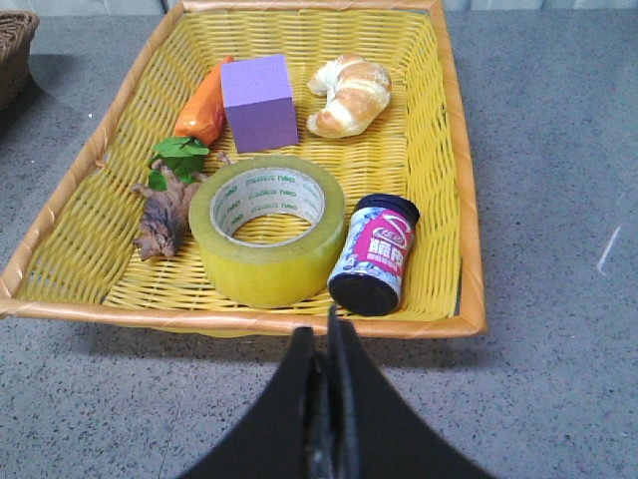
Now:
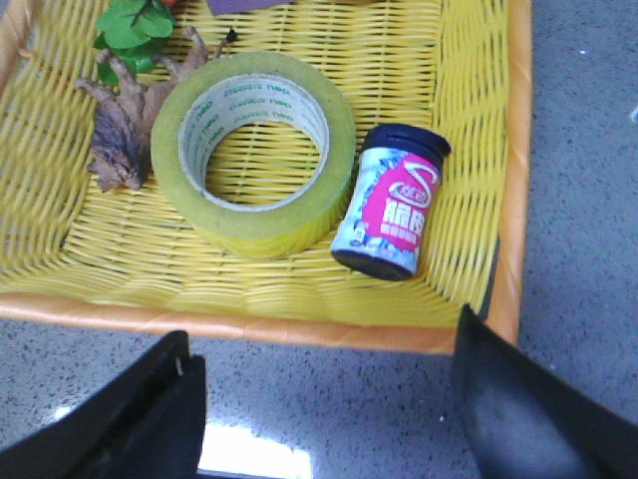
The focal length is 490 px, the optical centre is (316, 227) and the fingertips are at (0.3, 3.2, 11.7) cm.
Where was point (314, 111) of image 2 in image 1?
[313, 189]
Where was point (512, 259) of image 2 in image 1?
[474, 269]
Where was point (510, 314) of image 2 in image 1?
[477, 306]
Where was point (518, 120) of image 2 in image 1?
[465, 181]
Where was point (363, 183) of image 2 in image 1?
[352, 232]
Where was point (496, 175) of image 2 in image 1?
[454, 220]
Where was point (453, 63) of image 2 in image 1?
[417, 170]
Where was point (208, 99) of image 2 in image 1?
[234, 184]
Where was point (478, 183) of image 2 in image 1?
[442, 231]
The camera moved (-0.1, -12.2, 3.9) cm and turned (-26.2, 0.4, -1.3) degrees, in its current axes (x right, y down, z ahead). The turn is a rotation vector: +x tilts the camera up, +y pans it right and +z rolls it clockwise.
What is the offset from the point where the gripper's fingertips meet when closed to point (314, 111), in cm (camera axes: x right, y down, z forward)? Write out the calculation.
Match in image 1: (313, 189)
Lens distortion: small
Without the rotation = (313, 189) rotated by (26.2, -0.4, 1.3) degrees = (313, -63)
Shift in y = -63 − 111 = -174 px
Pixels from centre = -63 − 227 = -290 px
Depth = (focal length × move down − pixels from centre × move ahead) / shift = (490 × (-12.2) − (-290) × 3.9) / (-174) = (-5978 − (-1131)) / (-174) = -4847 / (-174) = 27.9 cm
Right of the camera = (x − centre x) × depth / focal length = (314 − 316) × 27.9 / 490 = -0.1 cm
Down from the camera = (y − centre y) × depth / focal length = (111 − 227) × 27.9 / 490 = -6.6 cm
Offset = (right, down, depth) − fingertips = (-0.1, -6.6, 27.9) − (0.3, 3.2, 11.7) = (-0.4, -9.8, 16.2) cm
Would closing now pinch that exact spot? no
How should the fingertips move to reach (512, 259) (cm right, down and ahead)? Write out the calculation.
Match in image 1: (474, 269)
Lens distortion: small
Without the rotation = (474, 269) rotated by (26.2, -0.4, 1.3) degrees = (482, 40)
Shift in y = 40 − 259 = -219 px
Pixels from centre = 40 − 227 = -187 px
Depth = (focal length × move down − pixels from centre × move ahead) / shift = (490 × (-12.2) − (-187) × 3.9) / (-219) = (-5978 − (-729.3)) / (-219) = -5248.7 / (-219) = 24.0 cm
Right of the camera = (x − centre x) × depth / focal length = (512 − 316) × 24.0 / 490 = 9.6 cm
Down from the camera = (y − centre y) × depth / focal length = (259 − 227) × 24.0 / 490 = 1.6 cm
Offset = (right, down, depth) − fingertips = (9.6, 1.6, 24.0) − (0.3, 3.2, 11.7) = (9.3, -1.6, 12.3) cm
Would closing now pinch that exact spot? no
